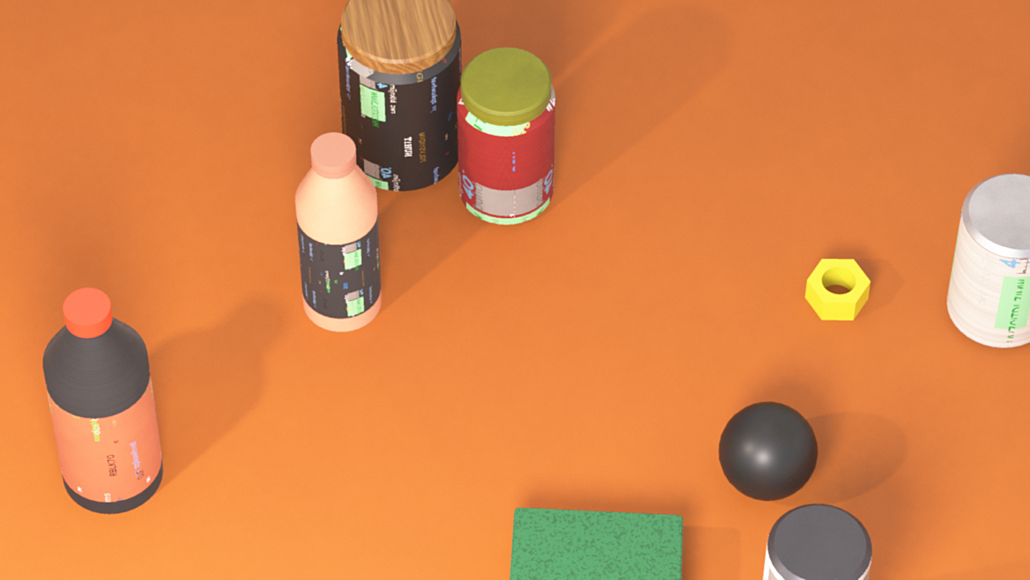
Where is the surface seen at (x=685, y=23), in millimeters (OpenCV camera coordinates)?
(128, -200, 2613)

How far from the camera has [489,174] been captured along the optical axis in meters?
2.446

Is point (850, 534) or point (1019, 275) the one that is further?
point (1019, 275)

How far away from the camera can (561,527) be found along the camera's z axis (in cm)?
229.3

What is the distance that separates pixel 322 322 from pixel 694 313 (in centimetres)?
26.2

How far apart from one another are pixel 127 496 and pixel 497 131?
359 millimetres

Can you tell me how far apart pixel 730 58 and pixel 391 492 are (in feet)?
1.512

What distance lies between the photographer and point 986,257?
92.72 inches

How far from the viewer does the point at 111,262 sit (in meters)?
2.474

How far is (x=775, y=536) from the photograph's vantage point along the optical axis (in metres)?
2.189

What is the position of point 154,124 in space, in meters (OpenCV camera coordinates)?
(-0.265, -0.122, 2.552)

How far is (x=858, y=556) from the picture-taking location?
7.151 ft

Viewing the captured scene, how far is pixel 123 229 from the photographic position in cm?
249.2

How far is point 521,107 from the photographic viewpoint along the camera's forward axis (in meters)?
2.399

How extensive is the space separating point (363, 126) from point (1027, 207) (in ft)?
1.543

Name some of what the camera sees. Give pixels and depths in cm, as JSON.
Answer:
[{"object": "bottle", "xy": [102, 408], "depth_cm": 224.7}]

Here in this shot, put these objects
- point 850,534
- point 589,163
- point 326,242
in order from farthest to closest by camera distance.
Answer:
point 589,163, point 326,242, point 850,534

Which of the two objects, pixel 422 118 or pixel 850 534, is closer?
pixel 850 534
